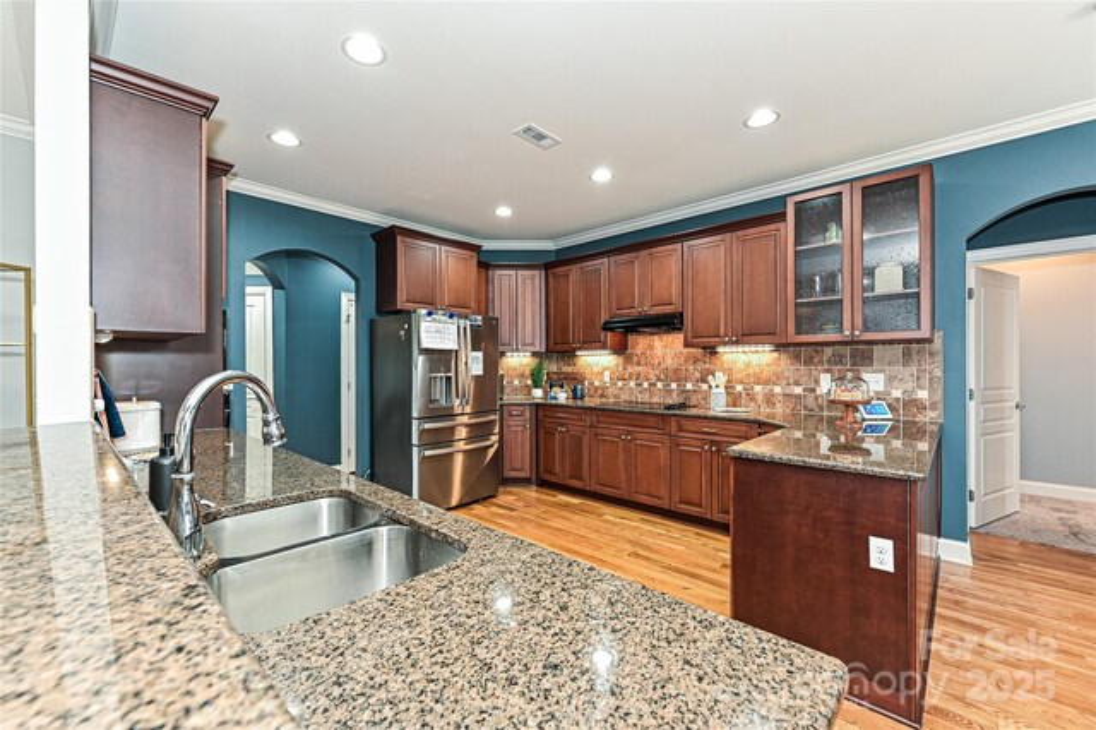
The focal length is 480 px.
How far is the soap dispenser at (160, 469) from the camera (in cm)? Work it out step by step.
Edges: (166, 433), (160, 513)
True span ~ 17.9 cm
Apparent span = sqrt((166 - 160)**2 + (513 - 433)**2) = 80 px
Distance from the camera = focal length * true span / apparent span = 480 * 17.9 / 80 = 107.4 cm
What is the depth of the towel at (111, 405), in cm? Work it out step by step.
Edges: (100, 370), (116, 439)
True span ~ 27.4 cm
Apparent span = sqrt((116 - 100)**2 + (439 - 370)**2) = 71 px
Distance from the camera = focal length * true span / apparent span = 480 * 27.4 / 71 = 185.2 cm
